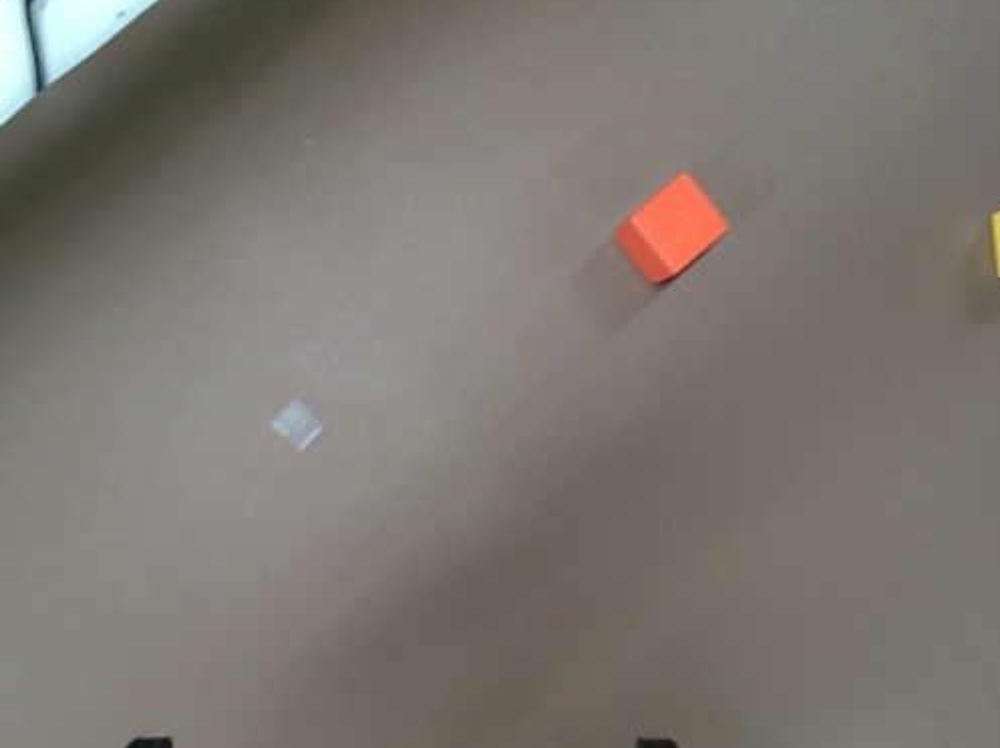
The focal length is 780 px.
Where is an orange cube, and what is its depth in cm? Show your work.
Pixel: (677, 226)
Endpoints: (632, 261), (709, 199)
Size in the image = √((709 - 632)² + (261 - 199)²) = 99 px
Physical size ≈ 6.5 cm
Depth = focal length × physical size / size in the image = 780 × 6.5 / 99 = 51.2 cm
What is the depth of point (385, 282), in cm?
55.5
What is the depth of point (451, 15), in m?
0.542
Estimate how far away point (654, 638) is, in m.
0.590
